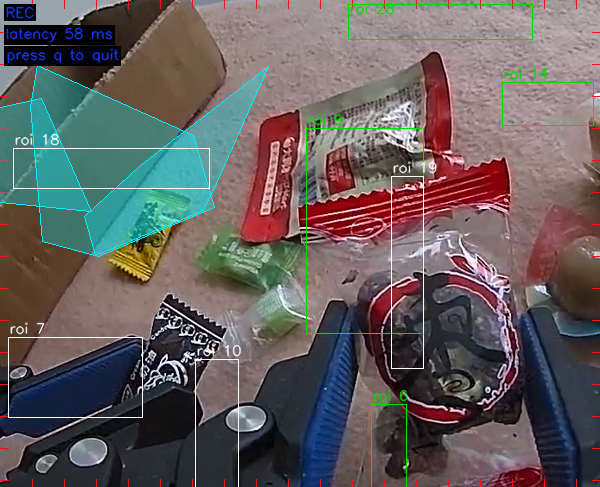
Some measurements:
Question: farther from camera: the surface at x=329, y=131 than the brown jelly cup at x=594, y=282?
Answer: Yes

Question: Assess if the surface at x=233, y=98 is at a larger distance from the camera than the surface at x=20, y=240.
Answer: Yes

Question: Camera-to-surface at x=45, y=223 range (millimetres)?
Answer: 253 millimetres

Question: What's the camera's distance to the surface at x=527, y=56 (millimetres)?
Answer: 221 millimetres

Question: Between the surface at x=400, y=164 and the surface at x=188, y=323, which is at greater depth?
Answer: The surface at x=400, y=164

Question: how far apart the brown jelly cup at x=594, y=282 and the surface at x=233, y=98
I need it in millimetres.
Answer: 233 millimetres

